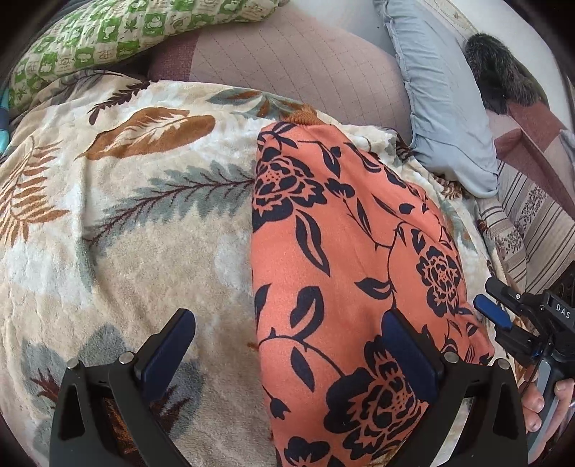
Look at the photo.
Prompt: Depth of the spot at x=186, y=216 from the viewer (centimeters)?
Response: 15.7 cm

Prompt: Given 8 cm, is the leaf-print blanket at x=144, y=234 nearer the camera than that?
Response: no

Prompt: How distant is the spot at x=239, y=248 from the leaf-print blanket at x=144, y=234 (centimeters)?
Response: 7.3 cm

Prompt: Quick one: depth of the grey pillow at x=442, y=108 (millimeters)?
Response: 266 mm

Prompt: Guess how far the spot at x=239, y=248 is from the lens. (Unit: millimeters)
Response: 161 mm

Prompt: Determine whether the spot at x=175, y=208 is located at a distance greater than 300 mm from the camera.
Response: no

